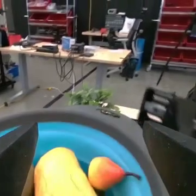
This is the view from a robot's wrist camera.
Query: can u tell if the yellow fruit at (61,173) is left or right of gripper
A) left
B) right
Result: A)
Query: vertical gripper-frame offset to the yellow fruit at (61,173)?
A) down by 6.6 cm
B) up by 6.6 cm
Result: A)
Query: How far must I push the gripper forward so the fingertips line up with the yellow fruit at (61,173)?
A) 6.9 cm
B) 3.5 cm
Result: B)
